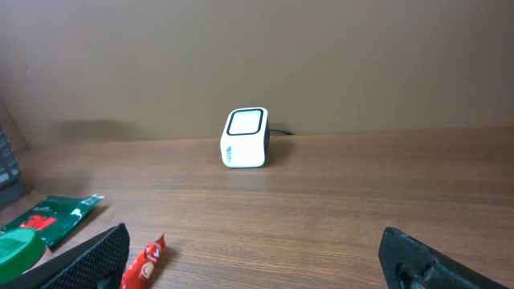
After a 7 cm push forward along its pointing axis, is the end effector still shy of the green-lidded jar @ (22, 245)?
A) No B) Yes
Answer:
B) Yes
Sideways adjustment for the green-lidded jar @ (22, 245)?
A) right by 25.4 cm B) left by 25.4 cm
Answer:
B) left by 25.4 cm
